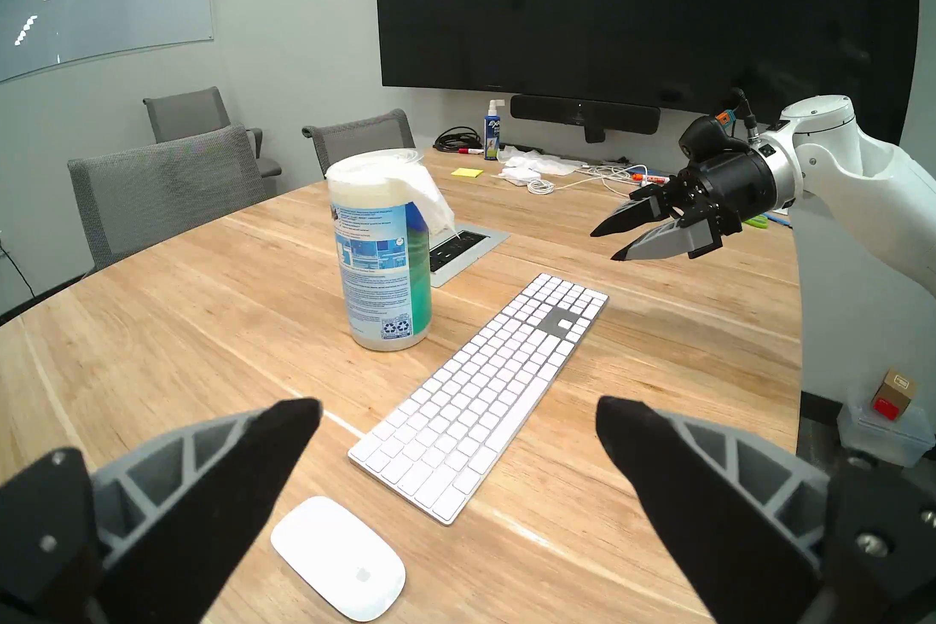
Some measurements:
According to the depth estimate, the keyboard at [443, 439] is 38.3 centimetres from the camera.
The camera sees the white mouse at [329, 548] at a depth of 28.4 centimetres.
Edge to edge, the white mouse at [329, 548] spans 5.7 centimetres.
